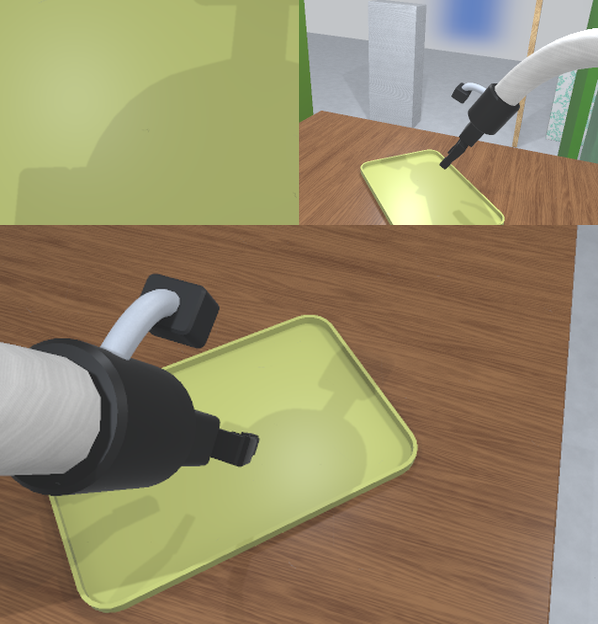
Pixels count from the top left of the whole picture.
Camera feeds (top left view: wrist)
viewer distance to the tray at pixel (130,130) ... 235 mm
estimated depth of the spot at pixel (253,32) ... 254 mm
range to the spot at pixel (59,70) ... 243 mm
the spot at pixel (18,168) depth from viewpoint ... 227 mm
depth reading for the spot at pixel (246,167) ... 231 mm
dist the spot at pixel (253,32) to the tray at pixel (130,130) ... 68 mm
